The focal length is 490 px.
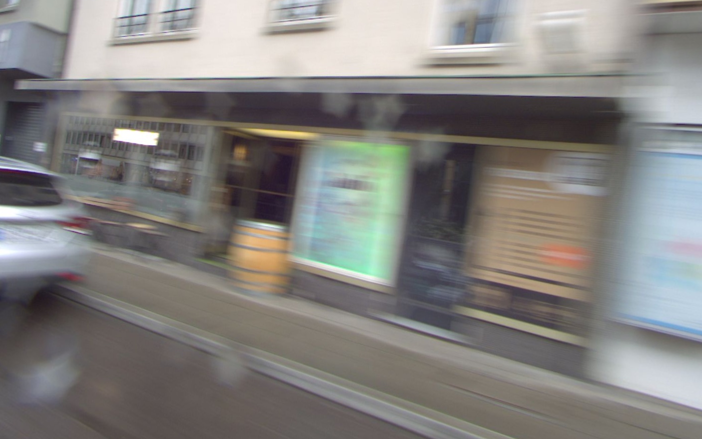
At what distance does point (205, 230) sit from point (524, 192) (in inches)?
198

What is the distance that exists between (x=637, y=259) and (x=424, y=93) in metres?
2.53

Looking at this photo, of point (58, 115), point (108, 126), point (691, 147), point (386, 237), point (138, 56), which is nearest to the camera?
point (691, 147)

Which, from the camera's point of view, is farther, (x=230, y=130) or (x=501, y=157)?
(x=230, y=130)

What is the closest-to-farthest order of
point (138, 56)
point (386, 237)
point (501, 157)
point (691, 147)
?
point (691, 147) → point (501, 157) → point (386, 237) → point (138, 56)

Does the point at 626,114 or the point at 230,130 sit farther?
the point at 230,130

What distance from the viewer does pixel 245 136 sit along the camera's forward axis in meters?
8.29

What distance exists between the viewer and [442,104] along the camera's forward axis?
18.0 feet

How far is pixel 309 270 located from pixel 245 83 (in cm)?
260

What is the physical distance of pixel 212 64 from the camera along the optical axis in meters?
8.29

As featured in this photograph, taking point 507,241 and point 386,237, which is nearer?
point 507,241

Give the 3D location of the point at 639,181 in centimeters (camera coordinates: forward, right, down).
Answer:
(490, 282, -36)

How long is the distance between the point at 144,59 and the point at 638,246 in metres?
8.69

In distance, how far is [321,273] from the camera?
6685mm

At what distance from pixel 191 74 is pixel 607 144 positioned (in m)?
6.66

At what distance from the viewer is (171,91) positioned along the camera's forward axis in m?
7.45

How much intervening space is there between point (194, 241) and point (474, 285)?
4754mm

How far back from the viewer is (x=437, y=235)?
755cm

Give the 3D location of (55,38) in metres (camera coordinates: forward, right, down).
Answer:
(10.71, -6.61, -3.90)

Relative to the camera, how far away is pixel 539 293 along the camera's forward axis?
5.21 m

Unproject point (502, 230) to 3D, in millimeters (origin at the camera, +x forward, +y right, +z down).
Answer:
(5449, 1653, 113)

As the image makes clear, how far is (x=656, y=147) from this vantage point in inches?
182

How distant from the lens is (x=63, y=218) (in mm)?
4727
